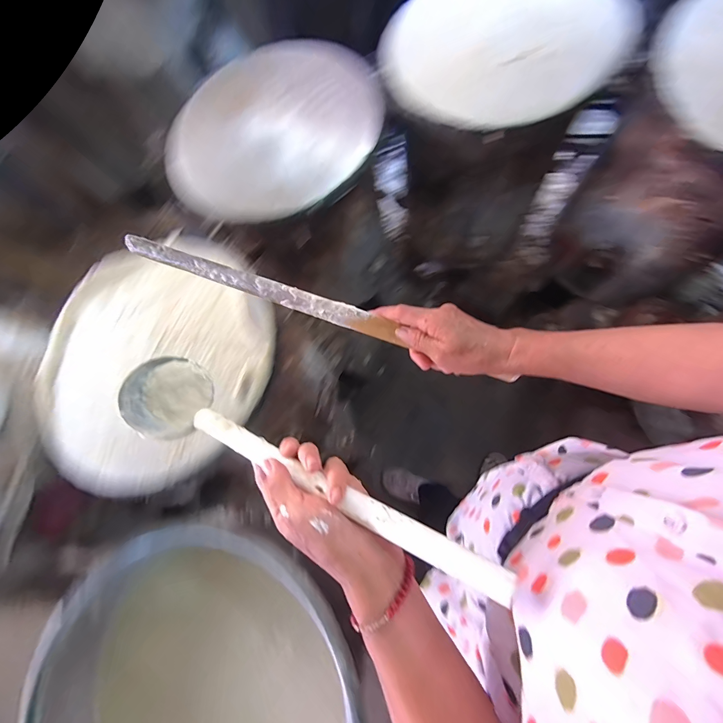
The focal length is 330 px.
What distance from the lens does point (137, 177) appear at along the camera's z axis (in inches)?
43.21

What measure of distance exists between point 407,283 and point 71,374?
2.996ft

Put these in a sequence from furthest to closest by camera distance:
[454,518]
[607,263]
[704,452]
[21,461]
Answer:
[607,263]
[21,461]
[454,518]
[704,452]

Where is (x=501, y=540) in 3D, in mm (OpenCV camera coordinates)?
(145, 185, 338)

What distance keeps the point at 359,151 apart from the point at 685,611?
25.25 inches

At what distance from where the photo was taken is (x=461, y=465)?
1269 millimetres

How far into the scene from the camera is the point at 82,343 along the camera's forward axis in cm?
51.6

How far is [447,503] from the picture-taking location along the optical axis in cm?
107.3

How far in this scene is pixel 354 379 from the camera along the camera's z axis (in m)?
1.161

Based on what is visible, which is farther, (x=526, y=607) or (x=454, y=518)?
(x=454, y=518)

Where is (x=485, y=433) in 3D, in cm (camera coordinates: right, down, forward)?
(46.9, 27.1, 123.8)

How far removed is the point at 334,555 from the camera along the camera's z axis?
239 millimetres

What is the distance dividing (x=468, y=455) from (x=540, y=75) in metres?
1.111

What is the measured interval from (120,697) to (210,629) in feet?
0.535

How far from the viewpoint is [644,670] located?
145 mm

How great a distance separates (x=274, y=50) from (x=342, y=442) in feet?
3.060

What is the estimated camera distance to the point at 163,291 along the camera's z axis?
1.722 ft

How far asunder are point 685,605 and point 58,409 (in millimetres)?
692

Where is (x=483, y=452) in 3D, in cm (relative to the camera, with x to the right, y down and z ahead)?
(46.4, 34.6, 124.2)

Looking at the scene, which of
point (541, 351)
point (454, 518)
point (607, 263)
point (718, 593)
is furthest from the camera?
point (607, 263)

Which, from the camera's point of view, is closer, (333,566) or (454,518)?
(333,566)

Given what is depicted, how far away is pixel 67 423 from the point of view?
482 millimetres

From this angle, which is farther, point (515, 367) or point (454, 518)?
point (454, 518)
